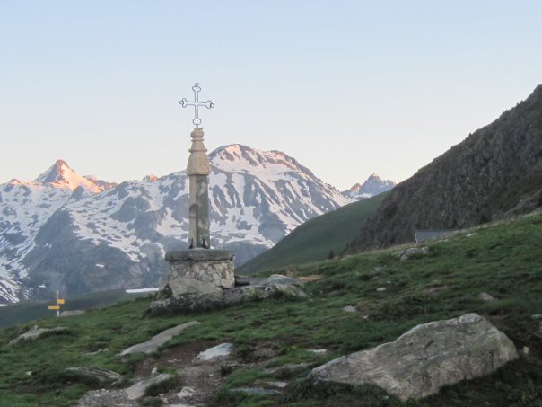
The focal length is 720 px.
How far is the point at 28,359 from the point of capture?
28.0 m

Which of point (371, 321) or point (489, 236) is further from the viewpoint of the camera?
point (489, 236)

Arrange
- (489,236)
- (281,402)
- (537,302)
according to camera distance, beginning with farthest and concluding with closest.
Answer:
(489,236) > (537,302) > (281,402)

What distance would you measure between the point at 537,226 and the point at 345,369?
21.2m

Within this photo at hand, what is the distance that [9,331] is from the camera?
36420 mm

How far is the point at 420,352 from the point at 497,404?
2.45m

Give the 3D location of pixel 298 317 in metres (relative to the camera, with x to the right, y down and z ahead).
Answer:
(1.08, 4.54, 28.39)

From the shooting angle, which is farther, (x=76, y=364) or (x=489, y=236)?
(x=489, y=236)

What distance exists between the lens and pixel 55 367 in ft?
82.2

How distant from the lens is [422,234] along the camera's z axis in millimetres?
71354

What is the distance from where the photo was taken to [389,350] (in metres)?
20.0

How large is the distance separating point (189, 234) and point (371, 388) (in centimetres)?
2234

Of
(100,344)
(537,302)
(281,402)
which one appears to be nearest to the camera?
(281,402)

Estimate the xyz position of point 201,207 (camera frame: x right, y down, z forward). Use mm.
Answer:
(-3763, 263, 38821)

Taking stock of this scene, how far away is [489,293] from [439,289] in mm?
2914

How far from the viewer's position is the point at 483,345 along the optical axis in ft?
64.5

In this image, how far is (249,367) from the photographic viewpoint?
75.0 ft

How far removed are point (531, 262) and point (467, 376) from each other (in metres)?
10.6

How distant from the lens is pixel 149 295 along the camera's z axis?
143 feet

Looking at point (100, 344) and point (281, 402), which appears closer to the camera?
point (281, 402)

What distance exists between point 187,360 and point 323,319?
5.39 meters

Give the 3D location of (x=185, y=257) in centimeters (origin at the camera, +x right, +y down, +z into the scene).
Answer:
(-444, 280, 3701)

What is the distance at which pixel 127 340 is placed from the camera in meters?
29.6
